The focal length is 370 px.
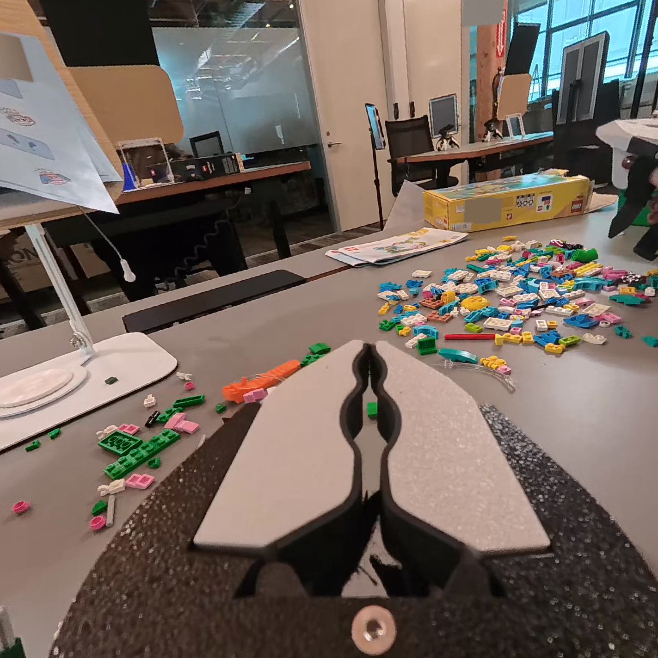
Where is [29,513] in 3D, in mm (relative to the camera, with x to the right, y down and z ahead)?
(-183, 117, 242)

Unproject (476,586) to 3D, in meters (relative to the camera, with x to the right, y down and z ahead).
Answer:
(0.023, 0.040, 0.051)

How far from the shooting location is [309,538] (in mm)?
62

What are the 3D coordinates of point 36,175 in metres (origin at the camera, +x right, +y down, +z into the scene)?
(-0.230, -0.119, 0.344)

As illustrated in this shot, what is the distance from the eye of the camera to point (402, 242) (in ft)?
2.280

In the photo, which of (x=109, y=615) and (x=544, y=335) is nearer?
(x=109, y=615)

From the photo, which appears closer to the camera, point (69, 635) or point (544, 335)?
point (69, 635)

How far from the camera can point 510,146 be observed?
2.418 m

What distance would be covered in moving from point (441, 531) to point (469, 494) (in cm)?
1.0

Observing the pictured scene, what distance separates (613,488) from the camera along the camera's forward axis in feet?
0.554

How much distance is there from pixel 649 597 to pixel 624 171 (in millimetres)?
485

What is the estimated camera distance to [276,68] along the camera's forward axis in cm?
386.3

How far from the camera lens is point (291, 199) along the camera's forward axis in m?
4.336

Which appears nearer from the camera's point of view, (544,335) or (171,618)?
(171,618)

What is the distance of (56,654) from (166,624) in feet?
0.045

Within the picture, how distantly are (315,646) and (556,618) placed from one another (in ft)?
0.115

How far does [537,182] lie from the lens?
70.2 cm

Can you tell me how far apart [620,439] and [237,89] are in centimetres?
428.5

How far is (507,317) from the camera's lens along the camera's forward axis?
359 mm

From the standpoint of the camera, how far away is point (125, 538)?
0.065 metres

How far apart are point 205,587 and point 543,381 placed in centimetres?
27.1
